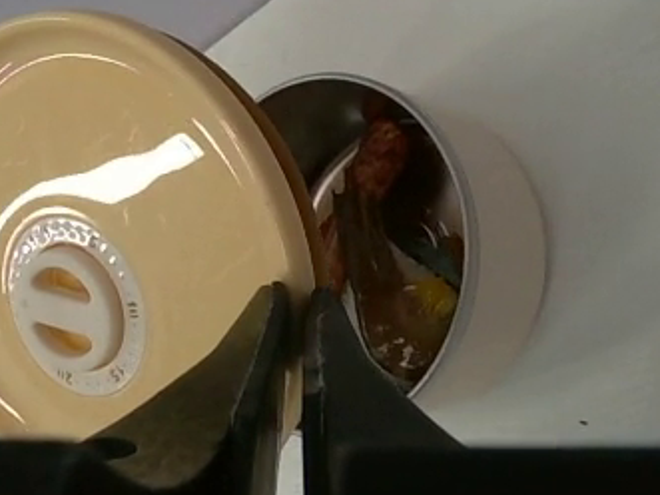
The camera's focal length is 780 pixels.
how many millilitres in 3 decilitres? 300 ml
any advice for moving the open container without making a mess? Keep it upright and move it slowly so the contents don't spill.
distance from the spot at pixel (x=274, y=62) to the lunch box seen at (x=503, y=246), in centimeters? Around 16.1 centimeters
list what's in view A glossy yellowish lid with a dial, an open container with stuff inside, dark gripper fingers and a pale surface.
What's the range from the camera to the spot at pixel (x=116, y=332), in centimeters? Around 17.4 centimeters
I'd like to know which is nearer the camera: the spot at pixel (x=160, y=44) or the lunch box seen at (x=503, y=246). The spot at pixel (x=160, y=44)
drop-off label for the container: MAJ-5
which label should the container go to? It should go to MAJ-5.
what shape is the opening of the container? round
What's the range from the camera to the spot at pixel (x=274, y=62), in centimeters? Around 35.0 centimeters
